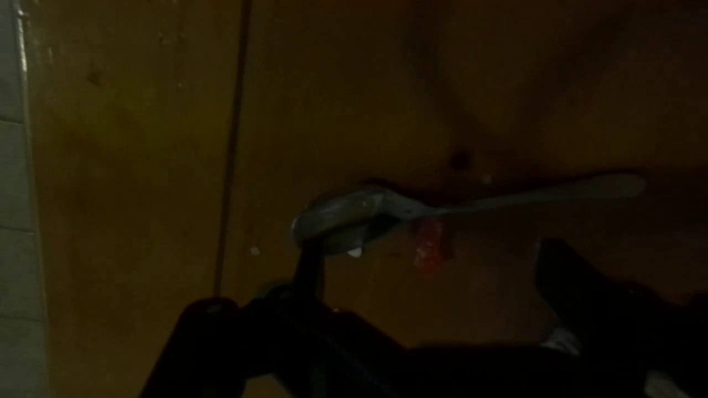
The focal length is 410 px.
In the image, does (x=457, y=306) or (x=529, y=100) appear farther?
(x=457, y=306)

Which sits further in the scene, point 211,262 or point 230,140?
point 211,262

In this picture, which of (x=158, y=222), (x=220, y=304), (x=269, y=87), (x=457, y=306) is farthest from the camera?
(x=457, y=306)

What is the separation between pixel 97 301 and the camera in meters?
0.200

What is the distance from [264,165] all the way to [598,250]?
0.178 m

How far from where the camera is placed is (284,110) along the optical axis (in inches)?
6.63

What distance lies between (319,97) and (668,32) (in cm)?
14.8

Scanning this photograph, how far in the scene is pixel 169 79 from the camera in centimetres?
15.9

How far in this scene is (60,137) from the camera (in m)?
0.165

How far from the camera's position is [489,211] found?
0.651 feet

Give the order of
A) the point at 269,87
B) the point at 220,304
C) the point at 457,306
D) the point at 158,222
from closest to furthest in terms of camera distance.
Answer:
the point at 220,304
the point at 269,87
the point at 158,222
the point at 457,306

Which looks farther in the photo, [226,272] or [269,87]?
[226,272]

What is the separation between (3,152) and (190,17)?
1135mm

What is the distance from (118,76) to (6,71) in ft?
3.358

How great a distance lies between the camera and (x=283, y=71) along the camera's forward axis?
0.162 meters

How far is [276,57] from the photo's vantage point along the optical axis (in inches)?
6.28

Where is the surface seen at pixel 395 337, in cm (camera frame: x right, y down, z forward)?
(2.1, 7.6, 22.8)

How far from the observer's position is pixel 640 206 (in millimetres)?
206

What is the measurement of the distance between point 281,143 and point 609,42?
14.4 cm

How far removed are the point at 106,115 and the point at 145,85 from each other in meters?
0.021

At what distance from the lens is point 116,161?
0.171 m

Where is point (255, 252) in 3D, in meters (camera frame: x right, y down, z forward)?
(-0.049, 0.025, 0.196)

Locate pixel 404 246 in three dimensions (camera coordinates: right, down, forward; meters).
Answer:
(0.024, 0.022, 0.202)
